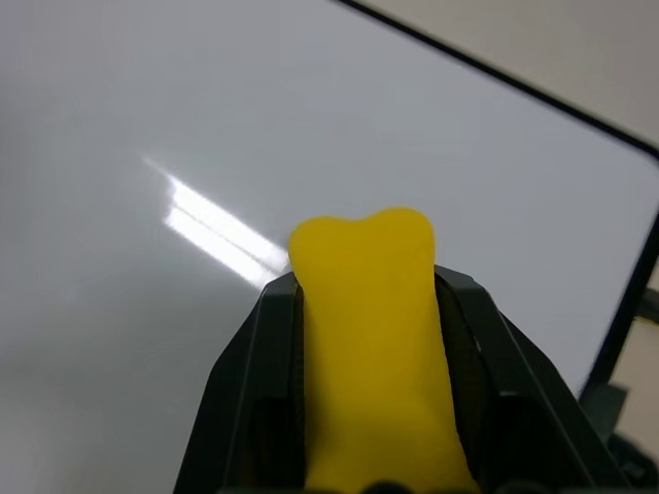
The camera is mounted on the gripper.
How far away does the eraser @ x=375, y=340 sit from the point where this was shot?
82 millimeters.
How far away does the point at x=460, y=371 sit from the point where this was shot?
73 millimeters.
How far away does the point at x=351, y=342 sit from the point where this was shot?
82 millimeters.
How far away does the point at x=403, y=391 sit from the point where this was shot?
77 millimeters.
